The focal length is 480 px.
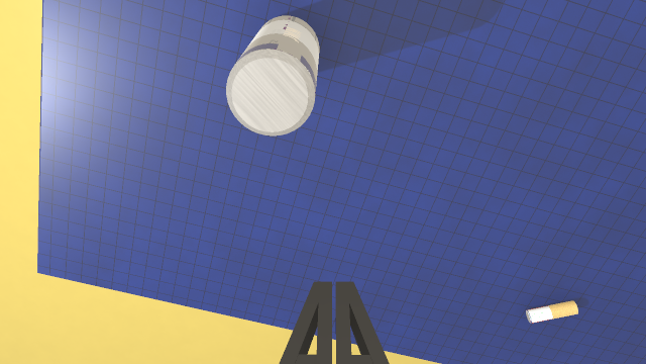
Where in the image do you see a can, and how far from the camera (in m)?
(275, 78), 0.278 m

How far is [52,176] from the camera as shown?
46.1cm

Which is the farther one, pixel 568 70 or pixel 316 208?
pixel 316 208

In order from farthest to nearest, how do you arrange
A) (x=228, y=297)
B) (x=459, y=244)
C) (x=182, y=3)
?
(x=228, y=297)
(x=459, y=244)
(x=182, y=3)

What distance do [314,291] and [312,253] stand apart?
401 millimetres

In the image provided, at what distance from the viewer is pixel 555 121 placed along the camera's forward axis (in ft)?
1.41

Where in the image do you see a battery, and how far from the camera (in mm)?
(552, 311), 514 mm

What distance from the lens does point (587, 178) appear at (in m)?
0.45

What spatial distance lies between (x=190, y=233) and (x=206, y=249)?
23 millimetres

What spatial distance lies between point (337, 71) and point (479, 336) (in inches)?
13.54

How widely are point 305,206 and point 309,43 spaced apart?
0.18 meters

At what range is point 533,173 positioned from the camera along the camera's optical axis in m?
0.45

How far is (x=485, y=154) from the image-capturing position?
1.458ft

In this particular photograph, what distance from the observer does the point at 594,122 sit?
1.407 ft

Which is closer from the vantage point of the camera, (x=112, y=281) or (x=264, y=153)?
(x=264, y=153)

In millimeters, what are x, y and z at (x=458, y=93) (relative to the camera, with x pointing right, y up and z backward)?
(117, 77, -418)

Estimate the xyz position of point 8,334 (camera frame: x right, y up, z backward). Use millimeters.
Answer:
(-1143, -556, -1754)

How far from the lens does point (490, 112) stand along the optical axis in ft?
1.40

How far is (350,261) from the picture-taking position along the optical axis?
50.2 centimetres
